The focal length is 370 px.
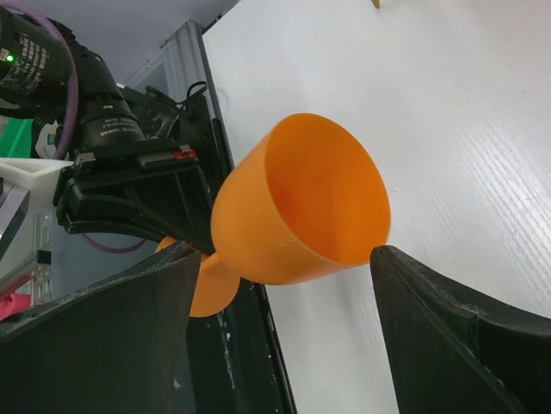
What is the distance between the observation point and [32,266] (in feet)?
2.716

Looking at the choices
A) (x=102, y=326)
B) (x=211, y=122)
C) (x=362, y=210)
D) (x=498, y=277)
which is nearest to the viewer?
(x=102, y=326)

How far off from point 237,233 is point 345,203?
0.068 metres

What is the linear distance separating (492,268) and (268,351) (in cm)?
26.5

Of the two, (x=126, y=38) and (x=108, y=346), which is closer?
(x=108, y=346)

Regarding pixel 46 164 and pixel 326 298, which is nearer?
pixel 46 164

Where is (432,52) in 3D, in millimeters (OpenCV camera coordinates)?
(180, -177, 415)

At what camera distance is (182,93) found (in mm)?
677

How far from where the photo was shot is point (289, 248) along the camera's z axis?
16.4cm

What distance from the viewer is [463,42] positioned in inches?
15.56

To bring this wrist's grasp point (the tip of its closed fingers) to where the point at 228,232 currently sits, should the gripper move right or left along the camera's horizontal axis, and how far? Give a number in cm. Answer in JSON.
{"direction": "left", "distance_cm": 2.8}

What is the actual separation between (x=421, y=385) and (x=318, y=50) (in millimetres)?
499

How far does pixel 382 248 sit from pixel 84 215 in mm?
224

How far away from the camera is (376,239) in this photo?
191 mm

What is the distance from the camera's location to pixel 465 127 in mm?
373

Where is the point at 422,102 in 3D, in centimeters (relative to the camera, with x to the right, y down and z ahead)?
(16.5, -11.7, 40.8)

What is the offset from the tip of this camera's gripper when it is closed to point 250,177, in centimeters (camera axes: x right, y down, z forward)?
(-1.5, -3.1, 2.4)

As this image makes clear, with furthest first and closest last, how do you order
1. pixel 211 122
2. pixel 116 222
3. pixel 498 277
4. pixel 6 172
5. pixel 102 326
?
1. pixel 211 122
2. pixel 498 277
3. pixel 116 222
4. pixel 6 172
5. pixel 102 326

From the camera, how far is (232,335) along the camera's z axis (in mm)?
485

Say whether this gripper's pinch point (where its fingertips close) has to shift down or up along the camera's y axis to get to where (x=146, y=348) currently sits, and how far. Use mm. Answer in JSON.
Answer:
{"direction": "down", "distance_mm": 20}

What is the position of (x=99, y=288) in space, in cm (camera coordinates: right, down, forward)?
(-4.4, 2.0, 9.4)

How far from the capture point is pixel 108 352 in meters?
0.078

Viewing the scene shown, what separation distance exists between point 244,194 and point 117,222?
0.152m

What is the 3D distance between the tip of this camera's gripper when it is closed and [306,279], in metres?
0.043

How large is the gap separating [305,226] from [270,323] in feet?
0.881

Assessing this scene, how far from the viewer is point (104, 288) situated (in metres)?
0.094

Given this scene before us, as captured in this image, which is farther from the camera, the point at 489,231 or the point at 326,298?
the point at 326,298
